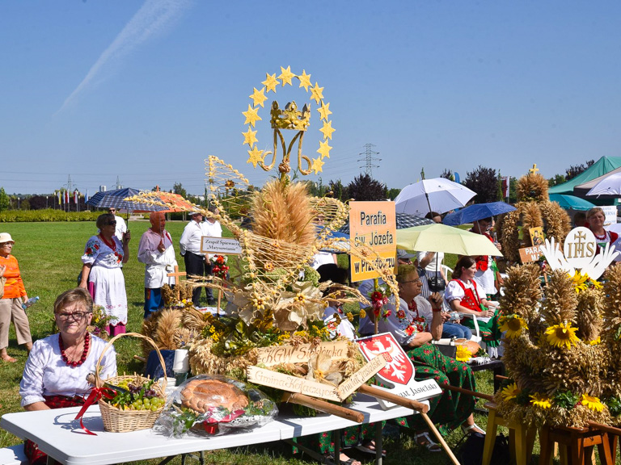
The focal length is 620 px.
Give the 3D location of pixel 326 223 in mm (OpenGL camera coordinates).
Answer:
(93, 55, -3677)

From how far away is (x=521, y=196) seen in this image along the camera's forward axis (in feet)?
29.5

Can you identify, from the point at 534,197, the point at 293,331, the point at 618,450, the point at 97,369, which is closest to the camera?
the point at 97,369

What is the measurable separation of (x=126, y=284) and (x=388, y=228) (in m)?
11.9

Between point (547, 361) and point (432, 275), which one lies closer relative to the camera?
point (547, 361)

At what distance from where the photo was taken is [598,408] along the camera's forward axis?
3.59 m

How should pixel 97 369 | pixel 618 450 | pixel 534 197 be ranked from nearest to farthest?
pixel 97 369 → pixel 618 450 → pixel 534 197

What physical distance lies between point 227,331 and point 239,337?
0.11m

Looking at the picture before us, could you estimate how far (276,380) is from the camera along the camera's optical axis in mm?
3126

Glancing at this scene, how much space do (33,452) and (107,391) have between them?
1.94 feet

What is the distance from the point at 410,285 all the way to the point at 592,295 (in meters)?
2.08

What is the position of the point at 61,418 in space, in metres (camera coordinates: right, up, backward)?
(-1.25, -0.93, -3.08)

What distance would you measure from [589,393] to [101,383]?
273 centimetres

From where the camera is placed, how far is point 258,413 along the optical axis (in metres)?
2.99

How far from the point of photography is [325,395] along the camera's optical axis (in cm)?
322

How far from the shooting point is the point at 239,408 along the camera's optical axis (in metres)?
2.92

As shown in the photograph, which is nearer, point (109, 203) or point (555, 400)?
point (555, 400)

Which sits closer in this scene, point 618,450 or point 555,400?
point 555,400

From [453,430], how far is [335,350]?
7.68ft

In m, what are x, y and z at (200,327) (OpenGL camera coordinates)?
(-0.63, -0.55, -3.56)

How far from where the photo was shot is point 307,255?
11.2ft

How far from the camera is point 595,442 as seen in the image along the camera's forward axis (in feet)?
12.2

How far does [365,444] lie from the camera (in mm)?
4917
